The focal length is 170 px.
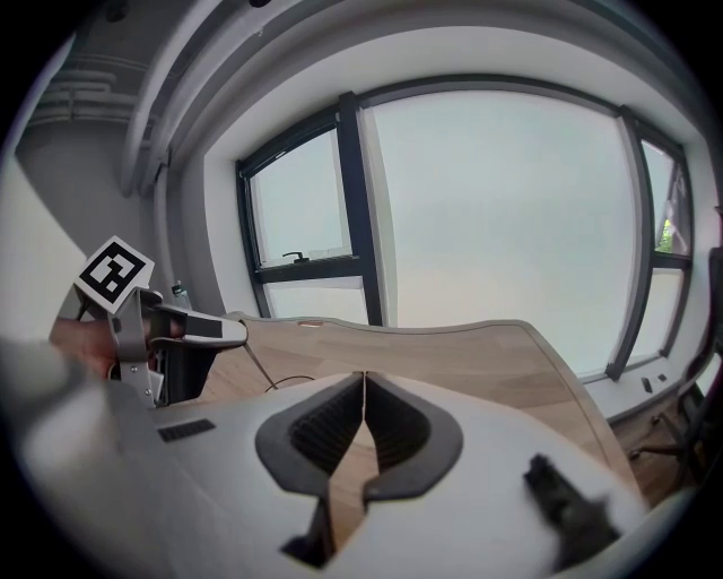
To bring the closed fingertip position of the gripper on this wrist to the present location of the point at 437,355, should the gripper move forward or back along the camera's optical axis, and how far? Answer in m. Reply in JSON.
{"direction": "forward", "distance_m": 0.229}

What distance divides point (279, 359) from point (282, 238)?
0.907m

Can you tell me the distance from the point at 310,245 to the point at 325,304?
37.7cm

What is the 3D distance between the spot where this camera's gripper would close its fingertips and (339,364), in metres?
0.274

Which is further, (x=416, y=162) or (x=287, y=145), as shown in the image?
(x=287, y=145)

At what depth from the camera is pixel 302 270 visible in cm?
100.8

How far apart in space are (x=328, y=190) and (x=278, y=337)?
0.789 metres

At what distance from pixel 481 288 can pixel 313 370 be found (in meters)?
0.789

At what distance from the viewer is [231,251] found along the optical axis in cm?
99.3

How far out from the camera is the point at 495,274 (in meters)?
0.679

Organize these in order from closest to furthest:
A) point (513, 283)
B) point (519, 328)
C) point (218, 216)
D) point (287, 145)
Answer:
point (519, 328) < point (513, 283) < point (287, 145) < point (218, 216)

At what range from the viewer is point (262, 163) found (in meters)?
0.894

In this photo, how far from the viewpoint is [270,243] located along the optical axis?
3.649 feet

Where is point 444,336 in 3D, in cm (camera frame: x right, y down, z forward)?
(20.3, 12.1, 39.9)

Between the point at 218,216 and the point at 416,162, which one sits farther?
the point at 218,216

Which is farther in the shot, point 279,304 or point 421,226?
point 279,304

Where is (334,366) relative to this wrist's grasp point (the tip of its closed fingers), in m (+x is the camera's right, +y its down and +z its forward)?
(-0.056, 0.117, 0.241)

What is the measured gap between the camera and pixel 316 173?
0.849 meters

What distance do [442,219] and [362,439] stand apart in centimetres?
81.9

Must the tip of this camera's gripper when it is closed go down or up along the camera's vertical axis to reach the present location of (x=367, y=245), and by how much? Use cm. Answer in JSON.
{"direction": "up", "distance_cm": 24.7}

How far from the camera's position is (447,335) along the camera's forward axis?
0.402m

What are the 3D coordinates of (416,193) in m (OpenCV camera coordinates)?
(0.243, -0.441, 0.718)

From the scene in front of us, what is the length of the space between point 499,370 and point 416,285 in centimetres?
60.8

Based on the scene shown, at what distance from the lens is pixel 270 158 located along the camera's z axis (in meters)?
0.868

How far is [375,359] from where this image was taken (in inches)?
14.13

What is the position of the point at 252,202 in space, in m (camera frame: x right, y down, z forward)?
(-0.826, -0.633, 1.053)

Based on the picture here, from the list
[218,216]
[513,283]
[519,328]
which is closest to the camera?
[519,328]
